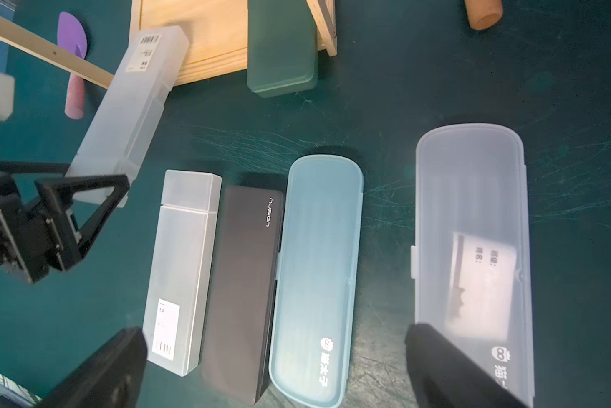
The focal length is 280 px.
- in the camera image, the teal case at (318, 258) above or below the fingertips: above
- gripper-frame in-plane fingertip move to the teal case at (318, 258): 4.6 cm to the right, then 8.9 cm down
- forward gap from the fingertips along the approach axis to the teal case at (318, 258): 15.2 cm
